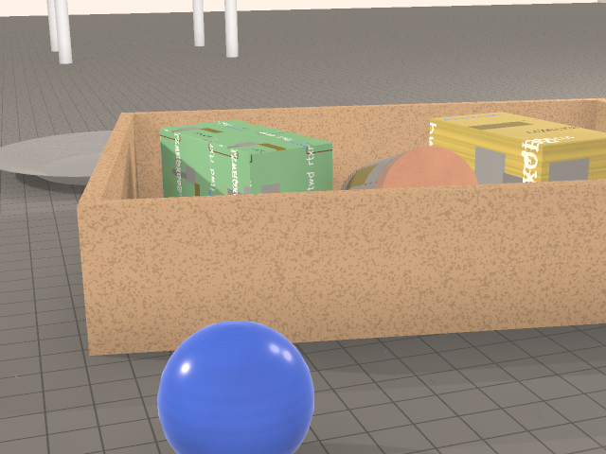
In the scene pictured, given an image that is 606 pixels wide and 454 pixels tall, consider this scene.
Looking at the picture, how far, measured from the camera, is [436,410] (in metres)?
0.368

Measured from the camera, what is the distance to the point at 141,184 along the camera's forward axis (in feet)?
2.296

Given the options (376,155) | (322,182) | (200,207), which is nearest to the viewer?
(200,207)

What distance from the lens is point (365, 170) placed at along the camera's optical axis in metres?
0.533

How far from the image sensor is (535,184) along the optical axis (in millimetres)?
436

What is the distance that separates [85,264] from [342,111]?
0.339m

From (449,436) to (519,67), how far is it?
1493 millimetres

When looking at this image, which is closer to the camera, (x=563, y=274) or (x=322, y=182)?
(x=563, y=274)

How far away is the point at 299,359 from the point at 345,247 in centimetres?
12.4

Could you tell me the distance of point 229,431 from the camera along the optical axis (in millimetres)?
291

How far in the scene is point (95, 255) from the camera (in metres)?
0.413

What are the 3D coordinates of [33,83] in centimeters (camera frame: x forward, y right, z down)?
(156.8, -48.1, -25.6)

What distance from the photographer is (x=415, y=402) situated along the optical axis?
375 millimetres

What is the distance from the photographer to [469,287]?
443 mm

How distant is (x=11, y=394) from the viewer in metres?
0.387

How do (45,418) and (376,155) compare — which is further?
(376,155)

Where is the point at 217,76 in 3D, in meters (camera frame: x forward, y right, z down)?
(1.653, -0.161, -0.284)

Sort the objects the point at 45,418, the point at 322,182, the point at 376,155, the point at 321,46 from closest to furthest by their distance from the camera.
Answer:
the point at 45,418 < the point at 322,182 < the point at 376,155 < the point at 321,46

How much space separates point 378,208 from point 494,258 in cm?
6.6

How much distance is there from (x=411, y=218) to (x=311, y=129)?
290 millimetres

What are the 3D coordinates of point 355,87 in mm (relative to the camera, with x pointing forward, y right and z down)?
(1456, 87, -232)

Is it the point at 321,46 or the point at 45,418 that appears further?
the point at 321,46

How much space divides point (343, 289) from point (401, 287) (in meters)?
0.030
